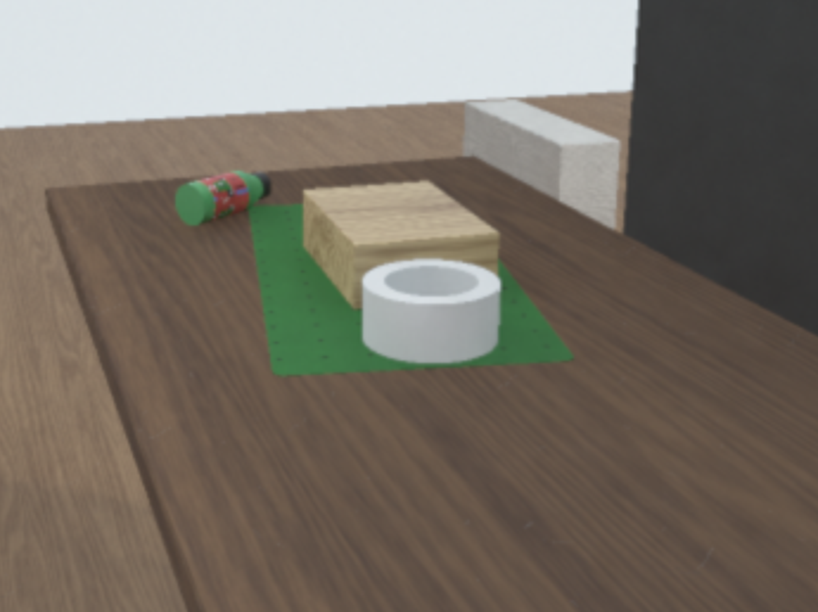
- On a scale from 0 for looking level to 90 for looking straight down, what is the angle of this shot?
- ~20 degrees
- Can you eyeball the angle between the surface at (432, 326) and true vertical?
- ~0 degrees
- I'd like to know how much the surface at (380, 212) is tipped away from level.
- ~0 degrees
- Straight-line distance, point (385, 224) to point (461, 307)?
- ~7.2 inches
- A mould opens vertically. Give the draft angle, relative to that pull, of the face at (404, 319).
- ~0 degrees
